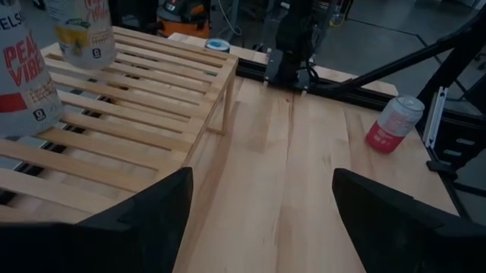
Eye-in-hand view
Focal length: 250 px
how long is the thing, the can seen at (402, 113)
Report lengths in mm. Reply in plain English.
It's about 128 mm long.
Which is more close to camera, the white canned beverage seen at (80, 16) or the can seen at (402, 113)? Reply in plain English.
The white canned beverage sits closer.
